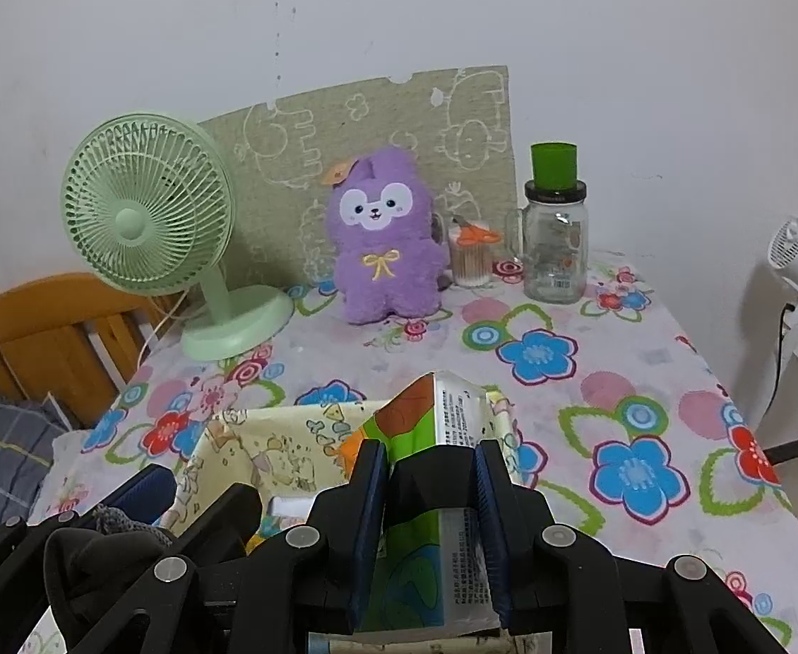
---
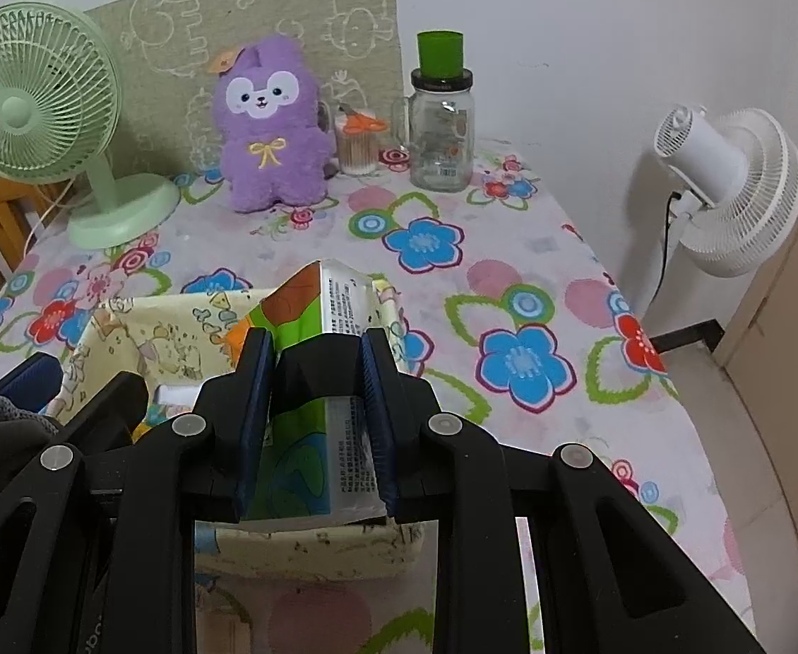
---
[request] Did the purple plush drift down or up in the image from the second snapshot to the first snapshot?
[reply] Down.
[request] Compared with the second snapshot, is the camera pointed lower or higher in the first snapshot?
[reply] Higher.
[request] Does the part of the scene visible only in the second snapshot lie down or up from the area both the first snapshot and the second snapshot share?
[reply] Down.
